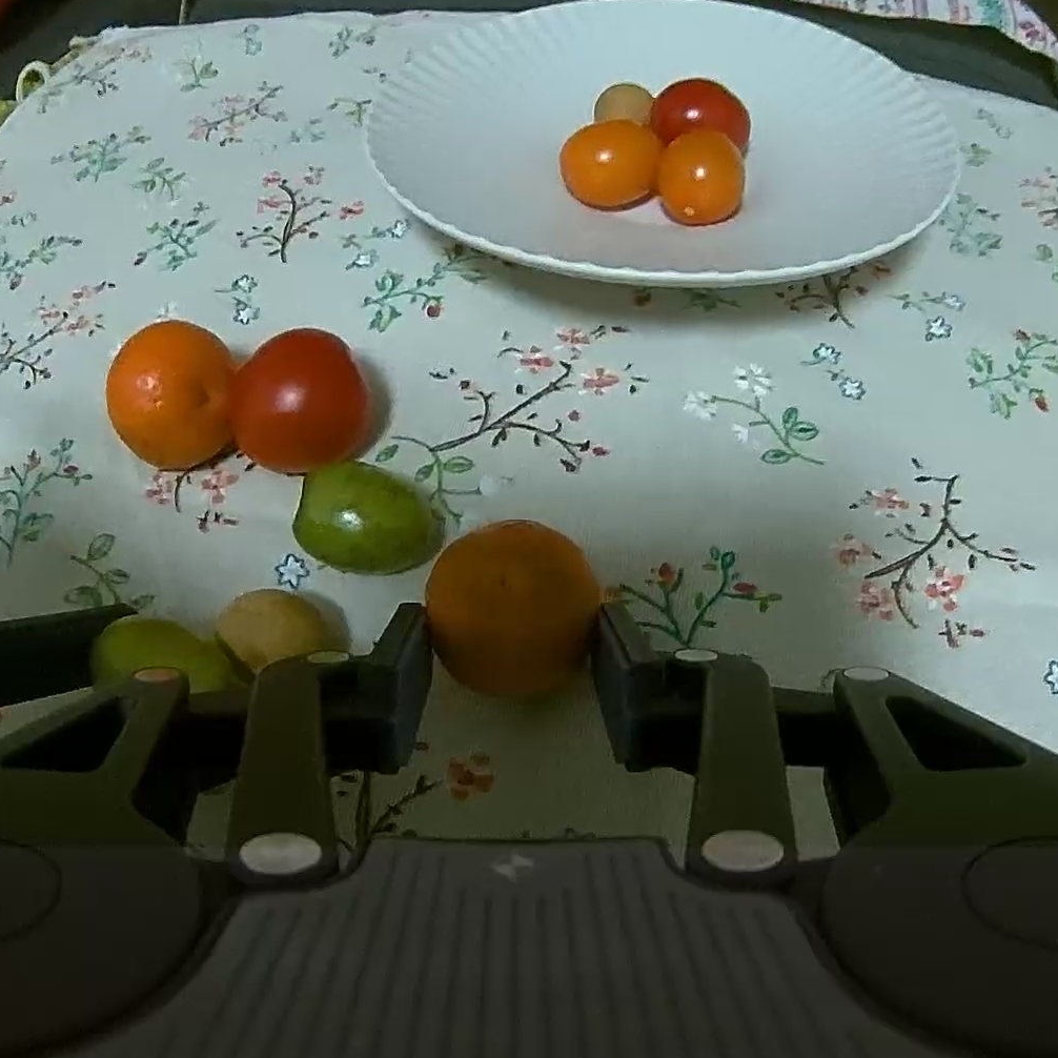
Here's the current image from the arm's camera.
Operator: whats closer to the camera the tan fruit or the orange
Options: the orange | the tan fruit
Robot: the orange
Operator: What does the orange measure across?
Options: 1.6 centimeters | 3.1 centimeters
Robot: 3.1 centimeters
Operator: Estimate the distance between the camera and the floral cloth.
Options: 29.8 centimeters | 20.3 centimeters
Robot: 20.3 centimeters
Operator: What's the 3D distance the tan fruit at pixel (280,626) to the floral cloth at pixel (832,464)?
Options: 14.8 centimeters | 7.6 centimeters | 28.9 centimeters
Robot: 14.8 centimeters
